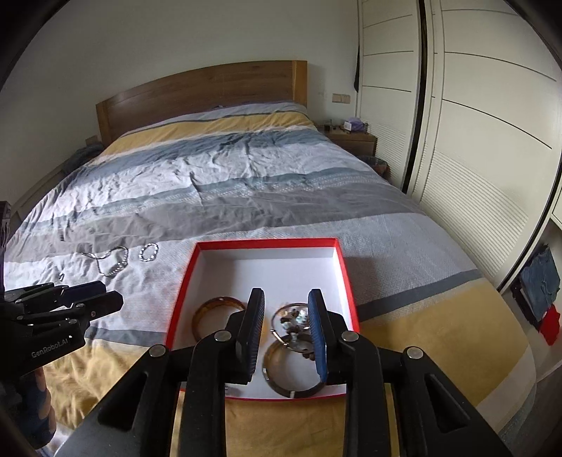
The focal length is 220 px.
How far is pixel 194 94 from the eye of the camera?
4.234ft

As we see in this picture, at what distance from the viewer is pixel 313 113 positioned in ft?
5.383

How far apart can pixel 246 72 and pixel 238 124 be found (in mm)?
587

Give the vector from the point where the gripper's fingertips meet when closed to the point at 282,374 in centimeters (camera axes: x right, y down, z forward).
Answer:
(-0.5, 10.7, 7.0)

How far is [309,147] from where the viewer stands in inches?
31.37

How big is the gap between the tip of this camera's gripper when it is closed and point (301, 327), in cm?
12.8

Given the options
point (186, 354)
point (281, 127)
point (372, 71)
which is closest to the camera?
point (186, 354)

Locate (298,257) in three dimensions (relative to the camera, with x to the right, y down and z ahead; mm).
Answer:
(18, 26, 318)

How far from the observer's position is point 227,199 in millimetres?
476

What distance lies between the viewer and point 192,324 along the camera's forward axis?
0.235m

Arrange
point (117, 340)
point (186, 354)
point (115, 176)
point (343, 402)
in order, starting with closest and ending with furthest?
1. point (186, 354)
2. point (343, 402)
3. point (117, 340)
4. point (115, 176)

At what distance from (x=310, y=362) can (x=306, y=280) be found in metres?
0.115

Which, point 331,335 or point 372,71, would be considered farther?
point 372,71

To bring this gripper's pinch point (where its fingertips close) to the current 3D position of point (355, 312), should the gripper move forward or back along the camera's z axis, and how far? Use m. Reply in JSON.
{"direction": "forward", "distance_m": 0.083}

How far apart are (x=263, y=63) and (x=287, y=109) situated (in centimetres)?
51.7

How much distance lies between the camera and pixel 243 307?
0.837ft

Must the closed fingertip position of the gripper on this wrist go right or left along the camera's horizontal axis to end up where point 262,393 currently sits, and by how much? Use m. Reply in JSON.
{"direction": "left", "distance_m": 0.026}

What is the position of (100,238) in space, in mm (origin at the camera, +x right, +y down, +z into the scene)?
(-438, -4, 372)

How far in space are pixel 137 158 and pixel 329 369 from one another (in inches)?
48.05

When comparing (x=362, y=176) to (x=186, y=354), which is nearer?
(x=186, y=354)

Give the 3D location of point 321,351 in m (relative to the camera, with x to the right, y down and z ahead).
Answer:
(0.014, 0.044, 0.076)

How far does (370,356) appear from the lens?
0.065 meters

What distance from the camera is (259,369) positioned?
203 millimetres

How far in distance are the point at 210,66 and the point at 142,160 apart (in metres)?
1.022

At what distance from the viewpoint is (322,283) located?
0.943 ft

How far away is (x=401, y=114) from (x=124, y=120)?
2142 millimetres
